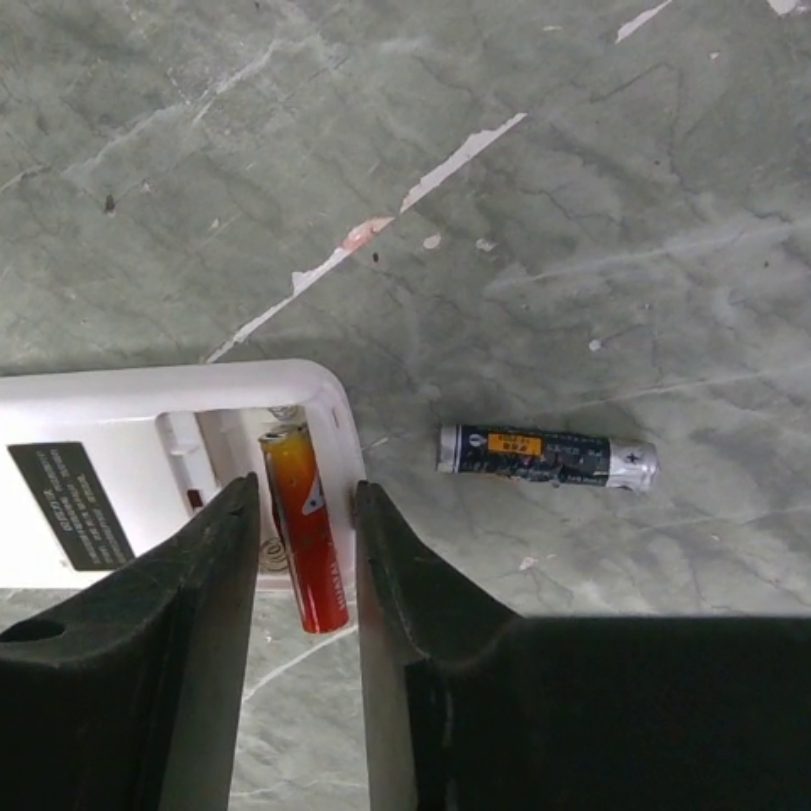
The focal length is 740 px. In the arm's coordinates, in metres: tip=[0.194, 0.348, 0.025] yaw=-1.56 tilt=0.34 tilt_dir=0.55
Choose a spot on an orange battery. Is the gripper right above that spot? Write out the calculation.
Orange battery: at (291, 468)
Going straight down, the gripper lands at: (304, 494)
Offset right in the image ~ -0.002 m
Offset up in the image ~ 0.008 m
Image right, in the arm's axes = (cos(yaw), sin(yaw)) = (cos(-1.56), sin(-1.56)) = (0.011, -1.000)
Image up, in the arm's axes = (-sin(yaw), cos(yaw)) = (1.000, 0.011)
Move = offset right * image right + offset up * image up = -0.002 * (0.011, -1.000) + 0.008 * (1.000, 0.011) = (0.008, 0.002) m
Target = tip + move = (0.194, 0.348) + (0.008, 0.002) = (0.202, 0.350) m
Length of the move = sqrt(0.008**2 + 0.002**2) = 0.008 m
Lined up (within 0.02 m)? 0.008 < 0.02, so yes
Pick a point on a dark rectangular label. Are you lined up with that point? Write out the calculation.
Dark rectangular label: at (53, 463)
Going straight down, the gripper lands at: (304, 494)
Offset right in the image ~ -0.051 m
Offset up in the image ~ 0.006 m
Image right, in the arm's axes = (cos(yaw), sin(yaw)) = (cos(-1.56), sin(-1.56)) = (0.011, -1.000)
Image up, in the arm's axes = (-sin(yaw), cos(yaw)) = (1.000, 0.011)
Move = offset right * image right + offset up * image up = -0.051 * (0.011, -1.000) + 0.006 * (1.000, 0.011) = (0.005, 0.051) m
Target = tip + move = (0.194, 0.348) + (0.005, 0.051) = (0.199, 0.399) m
Length of the move = sqrt(0.005**2 + 0.051**2) = 0.051 m
Lined up (within 0.02 m)? 0.051 >= 0.02, so no
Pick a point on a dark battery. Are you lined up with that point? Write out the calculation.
Dark battery: at (526, 455)
Going straight down, the gripper lands at: (304, 494)
Offset right in the image ~ 0.043 m
Offset up in the image ~ 0.011 m
Image right, in the arm's axes = (cos(yaw), sin(yaw)) = (cos(-1.56), sin(-1.56)) = (0.011, -1.000)
Image up, in the arm's axes = (-sin(yaw), cos(yaw)) = (1.000, 0.011)
Move = offset right * image right + offset up * image up = 0.043 * (0.011, -1.000) + 0.011 * (1.000, 0.011) = (0.011, -0.043) m
Target = tip + move = (0.194, 0.348) + (0.011, -0.043) = (0.205, 0.305) m
Length of the move = sqrt(0.011**2 + (-0.043)**2) = 0.044 m
Lined up (within 0.02 m)? 0.044 >= 0.02, so no
